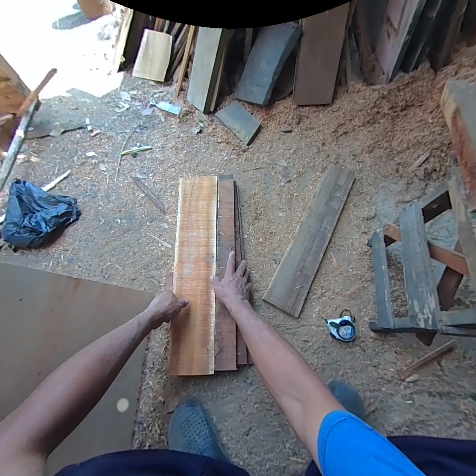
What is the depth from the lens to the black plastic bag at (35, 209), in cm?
71.7
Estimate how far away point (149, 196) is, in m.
0.803
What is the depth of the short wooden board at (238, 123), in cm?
95.2
